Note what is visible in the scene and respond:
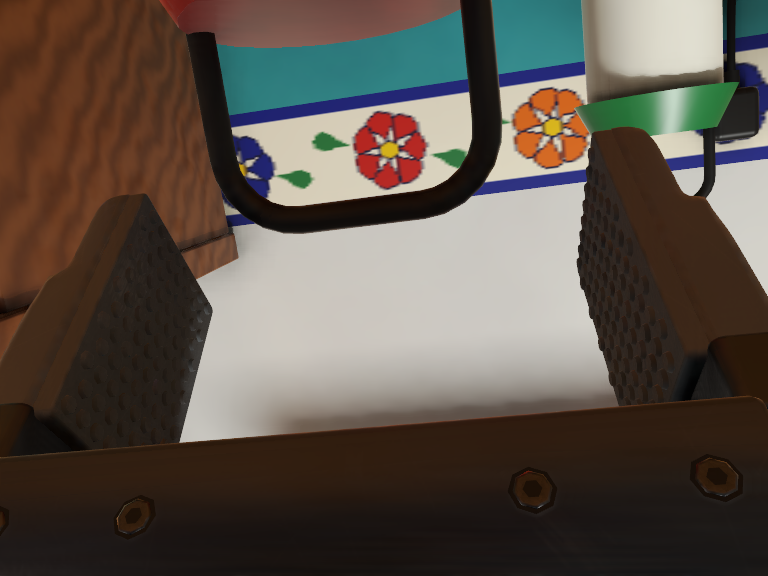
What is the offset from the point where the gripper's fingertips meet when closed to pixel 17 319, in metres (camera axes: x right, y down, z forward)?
(-0.167, 0.027, 0.145)

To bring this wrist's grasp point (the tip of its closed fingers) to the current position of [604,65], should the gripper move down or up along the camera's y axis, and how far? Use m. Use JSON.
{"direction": "up", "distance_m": 0.100}

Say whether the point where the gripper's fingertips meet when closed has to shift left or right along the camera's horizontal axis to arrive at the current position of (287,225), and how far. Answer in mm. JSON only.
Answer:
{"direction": "left", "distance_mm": 19}

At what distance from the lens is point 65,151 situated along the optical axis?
1.086ft

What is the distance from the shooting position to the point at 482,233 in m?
0.542

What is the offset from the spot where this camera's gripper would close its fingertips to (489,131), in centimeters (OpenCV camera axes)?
(2.3, -1.9, -1.3)

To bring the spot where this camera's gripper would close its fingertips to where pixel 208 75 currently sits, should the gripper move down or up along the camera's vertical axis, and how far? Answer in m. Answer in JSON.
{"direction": "up", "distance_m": 0.031}

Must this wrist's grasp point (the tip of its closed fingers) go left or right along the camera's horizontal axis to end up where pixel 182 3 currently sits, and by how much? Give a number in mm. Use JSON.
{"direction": "left", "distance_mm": 33}

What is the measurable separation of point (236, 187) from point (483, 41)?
0.058m

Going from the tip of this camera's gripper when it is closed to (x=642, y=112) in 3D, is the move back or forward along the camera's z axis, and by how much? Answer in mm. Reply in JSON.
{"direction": "forward", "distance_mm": 160}

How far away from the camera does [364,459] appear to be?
0.066 metres

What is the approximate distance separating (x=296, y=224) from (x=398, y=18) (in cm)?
5.1

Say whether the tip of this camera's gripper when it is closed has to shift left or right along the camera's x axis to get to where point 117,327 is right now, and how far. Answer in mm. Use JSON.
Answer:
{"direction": "left", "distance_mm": 45}

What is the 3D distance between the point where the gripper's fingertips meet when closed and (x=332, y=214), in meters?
0.011

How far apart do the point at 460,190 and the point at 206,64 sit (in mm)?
58

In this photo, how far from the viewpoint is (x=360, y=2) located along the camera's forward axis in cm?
11.4

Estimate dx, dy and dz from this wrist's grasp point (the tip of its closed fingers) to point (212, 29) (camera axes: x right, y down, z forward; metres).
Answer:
(-0.032, -0.039, -0.012)

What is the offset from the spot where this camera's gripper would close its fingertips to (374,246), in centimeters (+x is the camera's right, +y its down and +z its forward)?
(-0.7, -2.6, 42.4)

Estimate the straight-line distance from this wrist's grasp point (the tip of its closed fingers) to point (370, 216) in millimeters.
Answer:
7

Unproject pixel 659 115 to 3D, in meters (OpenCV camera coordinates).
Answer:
(0.133, -0.083, 0.289)
